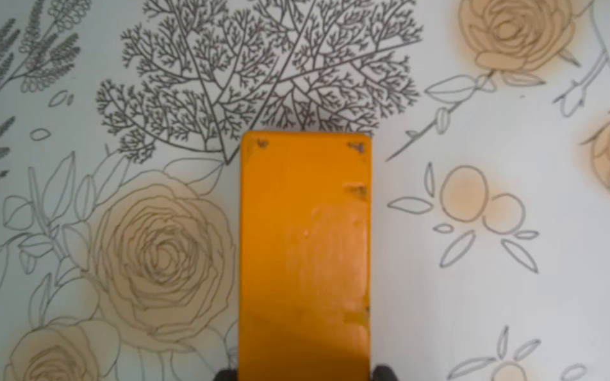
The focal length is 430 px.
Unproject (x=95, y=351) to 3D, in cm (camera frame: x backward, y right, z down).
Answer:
(-11.6, -5.4, 3.9)

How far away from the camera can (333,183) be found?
0.301ft

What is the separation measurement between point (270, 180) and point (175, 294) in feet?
0.141

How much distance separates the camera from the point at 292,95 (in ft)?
0.357

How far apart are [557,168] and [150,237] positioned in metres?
0.102

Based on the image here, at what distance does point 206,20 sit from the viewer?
0.110 m

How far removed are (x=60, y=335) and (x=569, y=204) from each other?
0.431 ft

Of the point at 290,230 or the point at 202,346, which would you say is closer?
the point at 290,230

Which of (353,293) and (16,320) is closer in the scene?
(353,293)

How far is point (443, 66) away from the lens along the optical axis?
10.6cm

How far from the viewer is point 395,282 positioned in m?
0.109

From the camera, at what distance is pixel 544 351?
10.7 centimetres

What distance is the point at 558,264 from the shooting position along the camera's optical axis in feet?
0.346

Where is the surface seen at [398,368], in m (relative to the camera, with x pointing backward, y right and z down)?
(-0.109, 0.022, 0.040)

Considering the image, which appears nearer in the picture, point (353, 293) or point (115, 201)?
point (353, 293)

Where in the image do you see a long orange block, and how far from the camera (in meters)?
[306,260], 0.093 meters

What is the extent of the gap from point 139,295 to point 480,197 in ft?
0.291

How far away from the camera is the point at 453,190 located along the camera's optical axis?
10.7 cm
